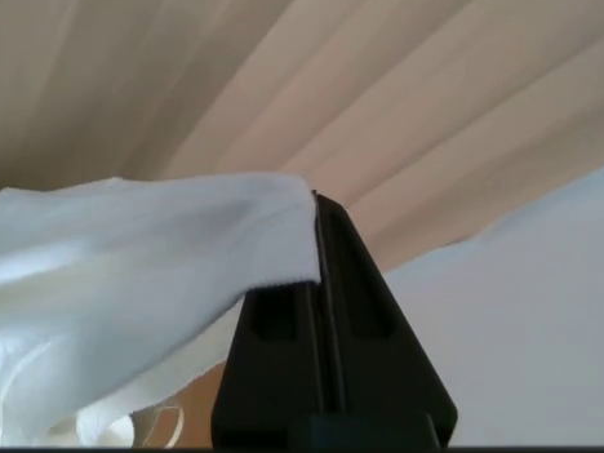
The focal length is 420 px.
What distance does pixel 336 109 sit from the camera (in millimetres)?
769

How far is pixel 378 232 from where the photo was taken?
102.3 cm

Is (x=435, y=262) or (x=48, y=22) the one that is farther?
(x=435, y=262)

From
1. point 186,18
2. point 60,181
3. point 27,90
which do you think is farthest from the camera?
point 60,181

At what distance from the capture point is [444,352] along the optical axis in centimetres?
95.0

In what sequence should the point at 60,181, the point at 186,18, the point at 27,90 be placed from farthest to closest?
the point at 60,181 → the point at 27,90 → the point at 186,18

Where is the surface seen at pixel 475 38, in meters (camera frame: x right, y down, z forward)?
(0.268, -0.292, 0.665)

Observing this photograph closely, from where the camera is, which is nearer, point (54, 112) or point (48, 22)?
point (48, 22)

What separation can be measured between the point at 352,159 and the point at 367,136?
0.210ft

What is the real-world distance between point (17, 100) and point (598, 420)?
1.217 meters

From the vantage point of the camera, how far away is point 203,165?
35.85 inches

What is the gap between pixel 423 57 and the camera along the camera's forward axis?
690 millimetres

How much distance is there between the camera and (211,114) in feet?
2.627

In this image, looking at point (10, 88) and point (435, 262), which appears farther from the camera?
point (435, 262)

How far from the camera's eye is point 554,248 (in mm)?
876

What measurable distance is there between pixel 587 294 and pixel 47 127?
1.140 meters

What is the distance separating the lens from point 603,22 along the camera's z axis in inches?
24.97

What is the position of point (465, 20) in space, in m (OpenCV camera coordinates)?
(0.246, -0.312, 0.646)

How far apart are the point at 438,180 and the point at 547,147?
0.199 meters

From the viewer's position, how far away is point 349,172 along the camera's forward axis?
88.4 cm

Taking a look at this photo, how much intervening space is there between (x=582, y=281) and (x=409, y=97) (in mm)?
471

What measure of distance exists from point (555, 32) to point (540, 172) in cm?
28.2

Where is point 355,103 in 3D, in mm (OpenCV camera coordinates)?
(95, -219, 760)
